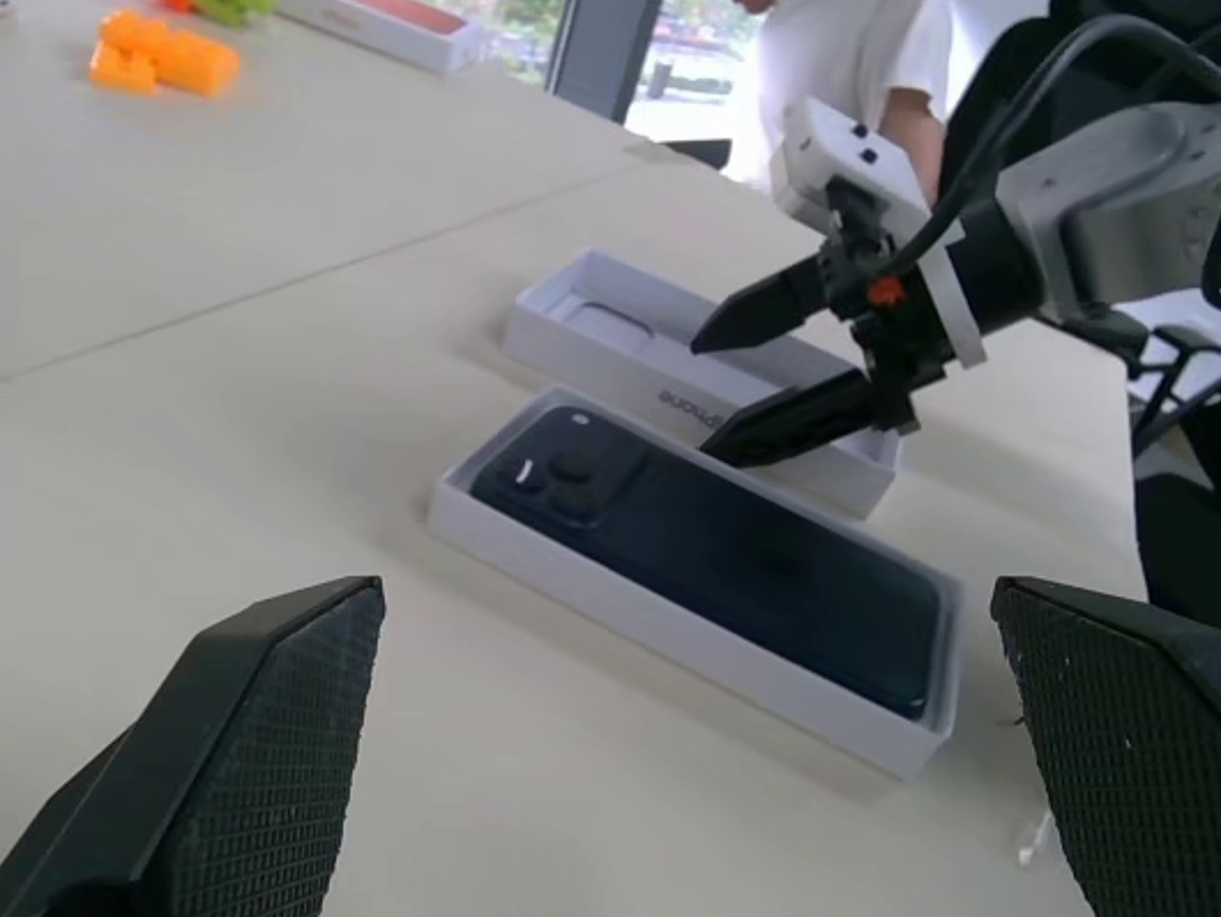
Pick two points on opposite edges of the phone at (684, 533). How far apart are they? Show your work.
Real size: about 15.5 cm
Edge pixels: (508, 447), (935, 655)
Size in pixels = sqrt((935 - 508)^2 + (655 - 447)^2) = 475 px
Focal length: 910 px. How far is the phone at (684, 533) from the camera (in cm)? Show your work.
Depth = focal length * real size / size in pixels = 910 * 15.5 / 475 = 29.7 cm
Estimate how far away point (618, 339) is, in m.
0.428
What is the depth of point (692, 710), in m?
0.261
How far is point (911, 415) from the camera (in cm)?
34.9
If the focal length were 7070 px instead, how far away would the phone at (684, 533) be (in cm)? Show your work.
Depth = focal length * real size / size in pixels = 7070 * 15.5 / 475 = 230.7 cm
